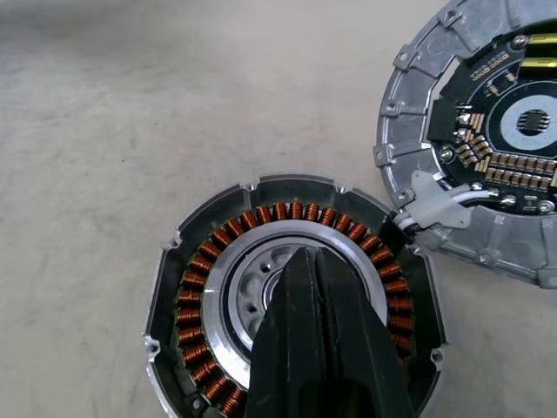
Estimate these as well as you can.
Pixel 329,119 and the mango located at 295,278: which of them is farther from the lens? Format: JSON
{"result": null}
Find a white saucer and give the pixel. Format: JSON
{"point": null}
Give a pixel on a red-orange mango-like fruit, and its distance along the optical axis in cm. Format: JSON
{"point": null, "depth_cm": null}
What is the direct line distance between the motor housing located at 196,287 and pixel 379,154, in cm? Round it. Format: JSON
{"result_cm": 7}
